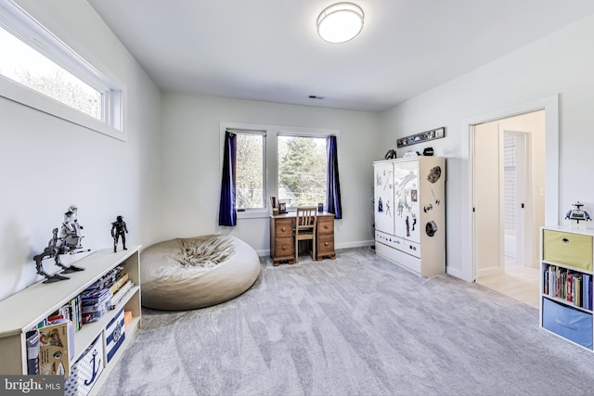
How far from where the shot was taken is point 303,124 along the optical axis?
4.23 meters

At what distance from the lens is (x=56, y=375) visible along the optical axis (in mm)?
1090

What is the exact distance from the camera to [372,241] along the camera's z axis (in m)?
4.72

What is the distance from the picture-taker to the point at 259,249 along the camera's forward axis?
159 inches

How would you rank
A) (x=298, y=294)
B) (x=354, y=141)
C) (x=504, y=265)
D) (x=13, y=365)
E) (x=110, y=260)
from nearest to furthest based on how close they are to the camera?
(x=13, y=365) → (x=110, y=260) → (x=298, y=294) → (x=504, y=265) → (x=354, y=141)

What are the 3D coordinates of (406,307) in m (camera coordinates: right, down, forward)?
(1.13, 1.12, 2.36)

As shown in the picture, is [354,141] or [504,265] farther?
[354,141]

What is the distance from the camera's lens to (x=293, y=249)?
12.5 ft

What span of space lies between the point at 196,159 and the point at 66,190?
7.29ft

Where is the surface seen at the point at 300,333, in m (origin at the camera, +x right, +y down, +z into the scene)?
(0.03, 1.15, 1.96)

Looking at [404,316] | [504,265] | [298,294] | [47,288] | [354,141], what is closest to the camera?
[47,288]

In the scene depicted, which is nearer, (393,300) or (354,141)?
(393,300)

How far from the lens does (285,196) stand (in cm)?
427

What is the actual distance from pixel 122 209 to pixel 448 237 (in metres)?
4.11

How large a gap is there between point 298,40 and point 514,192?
13.1 feet

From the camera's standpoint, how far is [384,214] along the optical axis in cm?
388

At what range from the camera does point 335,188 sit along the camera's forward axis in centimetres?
433

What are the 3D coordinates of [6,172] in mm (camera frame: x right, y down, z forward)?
(-1514, -130, 1198)

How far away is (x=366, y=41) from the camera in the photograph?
228 centimetres

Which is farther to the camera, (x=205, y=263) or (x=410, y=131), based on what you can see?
(x=410, y=131)

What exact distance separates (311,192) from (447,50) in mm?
2804

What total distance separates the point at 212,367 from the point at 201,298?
0.81 meters

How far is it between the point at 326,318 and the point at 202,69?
10.4ft
